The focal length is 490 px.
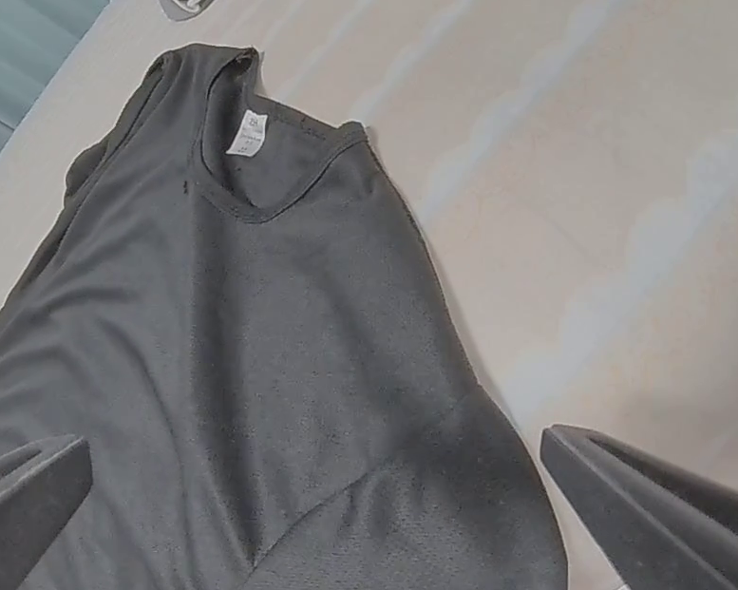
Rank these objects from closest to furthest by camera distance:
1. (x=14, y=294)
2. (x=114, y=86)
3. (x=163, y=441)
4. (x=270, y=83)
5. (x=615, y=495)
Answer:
1. (x=615, y=495)
2. (x=163, y=441)
3. (x=270, y=83)
4. (x=14, y=294)
5. (x=114, y=86)

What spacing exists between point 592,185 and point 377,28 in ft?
0.546

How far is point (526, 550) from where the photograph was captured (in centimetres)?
13.0

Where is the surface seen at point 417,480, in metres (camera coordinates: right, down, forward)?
(0.015, 0.055, 0.146)

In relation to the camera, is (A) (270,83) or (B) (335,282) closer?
(B) (335,282)

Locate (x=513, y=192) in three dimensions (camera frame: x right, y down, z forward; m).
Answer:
(0.051, -0.035, 0.169)

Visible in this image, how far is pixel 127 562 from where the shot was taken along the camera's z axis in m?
0.210

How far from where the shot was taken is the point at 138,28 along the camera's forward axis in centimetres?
64.3

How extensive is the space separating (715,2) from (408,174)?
13.6 cm

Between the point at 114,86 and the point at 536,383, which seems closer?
the point at 536,383

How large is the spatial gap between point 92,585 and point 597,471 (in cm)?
25.5

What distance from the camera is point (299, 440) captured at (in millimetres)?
184

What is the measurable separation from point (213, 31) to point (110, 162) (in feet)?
0.530

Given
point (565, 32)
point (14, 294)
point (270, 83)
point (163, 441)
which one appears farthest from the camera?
point (14, 294)

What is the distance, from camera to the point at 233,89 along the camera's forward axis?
1.014ft

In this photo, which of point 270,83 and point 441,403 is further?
point 270,83

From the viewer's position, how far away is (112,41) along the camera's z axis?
726 mm

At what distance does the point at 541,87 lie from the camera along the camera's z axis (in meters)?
0.175

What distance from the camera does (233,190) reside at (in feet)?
0.882

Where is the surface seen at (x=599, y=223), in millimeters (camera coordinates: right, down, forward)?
(72, -20, 147)

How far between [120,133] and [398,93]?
306 millimetres

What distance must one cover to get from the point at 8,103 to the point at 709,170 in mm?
1925

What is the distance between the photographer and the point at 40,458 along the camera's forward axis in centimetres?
7.7
